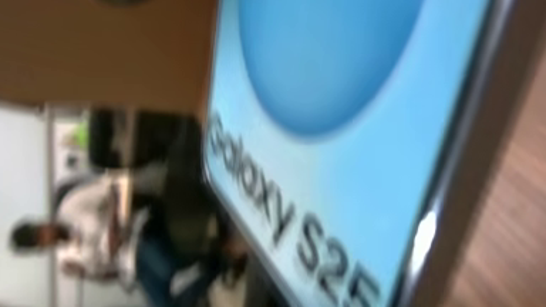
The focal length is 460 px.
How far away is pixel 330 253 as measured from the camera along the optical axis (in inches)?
2.56

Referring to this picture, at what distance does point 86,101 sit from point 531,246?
0.65 m

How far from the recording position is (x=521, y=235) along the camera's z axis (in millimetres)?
271

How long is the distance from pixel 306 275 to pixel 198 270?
274.8 cm

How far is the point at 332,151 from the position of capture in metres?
0.07

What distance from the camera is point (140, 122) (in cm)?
198.9

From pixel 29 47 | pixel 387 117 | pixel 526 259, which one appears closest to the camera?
pixel 387 117

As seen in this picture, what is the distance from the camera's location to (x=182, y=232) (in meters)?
2.66

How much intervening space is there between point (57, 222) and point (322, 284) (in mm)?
2995

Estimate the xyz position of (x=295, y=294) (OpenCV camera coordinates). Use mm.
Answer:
(4, 23, 76)

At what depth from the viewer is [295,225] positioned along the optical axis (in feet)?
0.24

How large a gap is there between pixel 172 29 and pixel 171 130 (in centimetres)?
133.8

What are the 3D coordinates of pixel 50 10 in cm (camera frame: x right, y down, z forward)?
(-31.5, -20.2, 63.6)

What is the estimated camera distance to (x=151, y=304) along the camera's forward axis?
2.63 meters

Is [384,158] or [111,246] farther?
[111,246]

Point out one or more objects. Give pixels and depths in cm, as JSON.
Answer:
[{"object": "phone", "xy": [360, 64], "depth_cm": 6.0}]

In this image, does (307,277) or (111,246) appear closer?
(307,277)

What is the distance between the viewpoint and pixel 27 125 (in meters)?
2.66
